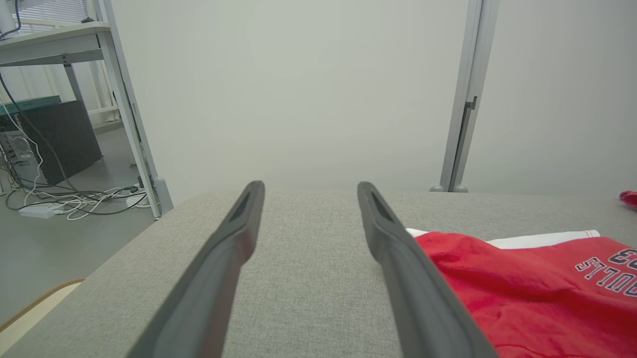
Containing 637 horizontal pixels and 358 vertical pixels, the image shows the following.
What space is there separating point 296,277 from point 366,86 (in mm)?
544

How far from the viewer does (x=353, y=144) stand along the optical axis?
73.2 cm

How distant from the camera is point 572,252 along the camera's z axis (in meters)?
0.262

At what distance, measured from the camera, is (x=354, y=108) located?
0.689m

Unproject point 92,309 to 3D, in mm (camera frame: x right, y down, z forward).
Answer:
(-249, 149, 253)

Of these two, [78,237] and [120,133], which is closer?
[78,237]

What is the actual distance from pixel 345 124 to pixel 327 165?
14.2 cm

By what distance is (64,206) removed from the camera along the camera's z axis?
3.869 feet

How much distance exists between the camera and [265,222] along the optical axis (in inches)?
15.07

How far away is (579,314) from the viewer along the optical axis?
0.638ft

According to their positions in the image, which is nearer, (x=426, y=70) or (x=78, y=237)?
(x=426, y=70)

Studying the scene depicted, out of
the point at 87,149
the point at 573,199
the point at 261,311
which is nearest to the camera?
the point at 261,311

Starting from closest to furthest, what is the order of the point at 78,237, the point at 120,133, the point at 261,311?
the point at 261,311, the point at 78,237, the point at 120,133

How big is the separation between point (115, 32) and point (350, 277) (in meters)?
0.939

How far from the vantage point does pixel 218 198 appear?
493mm

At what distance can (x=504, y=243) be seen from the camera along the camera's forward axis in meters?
0.299

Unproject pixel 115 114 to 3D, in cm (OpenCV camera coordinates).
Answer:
(-232.8, -66.7, 269.8)

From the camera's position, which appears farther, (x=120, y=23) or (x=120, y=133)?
(x=120, y=133)

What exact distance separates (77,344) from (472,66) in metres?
0.855

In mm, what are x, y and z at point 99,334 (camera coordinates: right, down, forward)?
(-213, 157, 222)

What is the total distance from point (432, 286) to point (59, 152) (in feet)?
6.975

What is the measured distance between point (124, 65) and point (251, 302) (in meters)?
0.865

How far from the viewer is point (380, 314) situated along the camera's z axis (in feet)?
0.754
